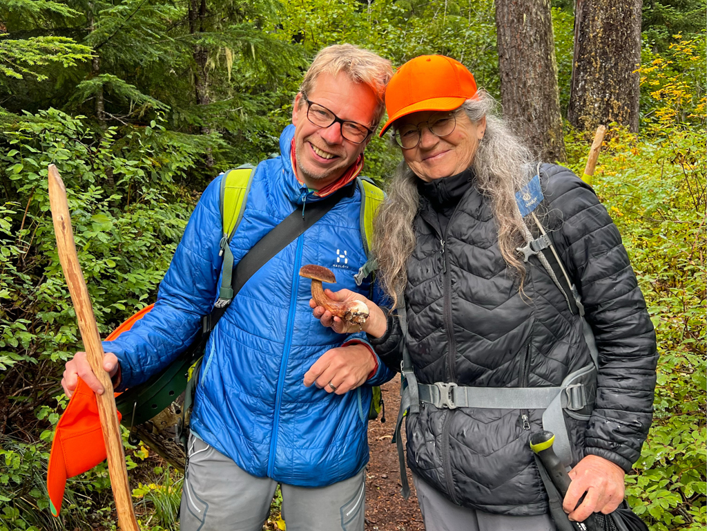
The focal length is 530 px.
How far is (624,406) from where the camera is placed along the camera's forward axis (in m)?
1.75

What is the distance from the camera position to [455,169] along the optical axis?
201cm

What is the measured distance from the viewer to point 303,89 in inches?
91.7

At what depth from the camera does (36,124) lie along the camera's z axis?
12.2 ft

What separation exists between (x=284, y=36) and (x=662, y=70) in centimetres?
737

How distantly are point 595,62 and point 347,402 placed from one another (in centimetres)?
946

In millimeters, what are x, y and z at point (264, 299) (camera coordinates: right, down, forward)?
(-371, 142, 2193)

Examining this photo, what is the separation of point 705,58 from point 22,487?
38.8 ft

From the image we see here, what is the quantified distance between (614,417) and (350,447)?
1.04 metres

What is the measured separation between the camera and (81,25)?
15.6 feet

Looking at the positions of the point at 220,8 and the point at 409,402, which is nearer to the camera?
the point at 409,402

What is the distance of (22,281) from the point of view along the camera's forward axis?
382 cm

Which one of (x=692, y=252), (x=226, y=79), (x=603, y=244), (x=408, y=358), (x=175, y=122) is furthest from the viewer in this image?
(x=226, y=79)

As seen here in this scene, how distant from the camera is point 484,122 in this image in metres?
2.10

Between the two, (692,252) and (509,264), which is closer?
(509,264)

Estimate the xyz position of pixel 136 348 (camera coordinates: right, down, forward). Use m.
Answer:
(-0.89, 0.34, 2.16)

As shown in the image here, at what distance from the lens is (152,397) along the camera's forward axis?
2.38 meters

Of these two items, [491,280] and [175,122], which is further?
[175,122]

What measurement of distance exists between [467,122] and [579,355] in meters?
0.95

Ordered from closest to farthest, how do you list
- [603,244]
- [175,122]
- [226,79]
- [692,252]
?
[603,244] < [692,252] < [175,122] < [226,79]

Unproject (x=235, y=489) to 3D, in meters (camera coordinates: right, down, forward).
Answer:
(-0.48, 0.91, 2.16)

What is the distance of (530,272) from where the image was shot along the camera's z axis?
1.84m

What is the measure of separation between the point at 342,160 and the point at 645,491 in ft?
7.92
